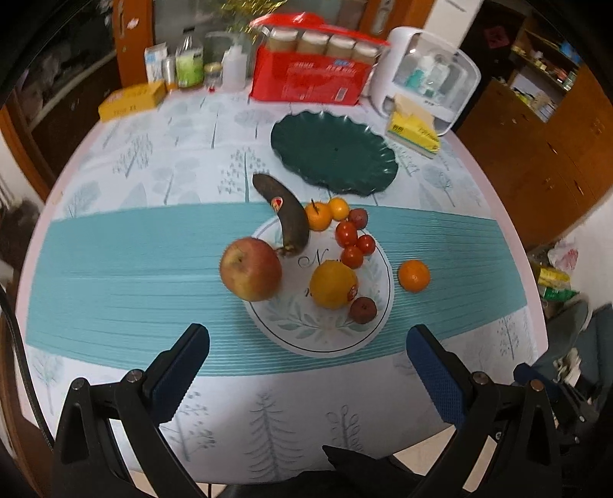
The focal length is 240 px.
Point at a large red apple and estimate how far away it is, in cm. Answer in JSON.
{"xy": [249, 265], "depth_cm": 22.7}
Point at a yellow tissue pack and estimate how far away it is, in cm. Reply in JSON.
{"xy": [412, 123], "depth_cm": 45.1}
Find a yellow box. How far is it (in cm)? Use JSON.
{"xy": [133, 99], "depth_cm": 36.6}
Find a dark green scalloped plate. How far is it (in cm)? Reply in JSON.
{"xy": [337, 154], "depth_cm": 40.7}
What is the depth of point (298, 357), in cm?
24.9
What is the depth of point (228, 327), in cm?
24.9
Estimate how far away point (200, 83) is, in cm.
46.5
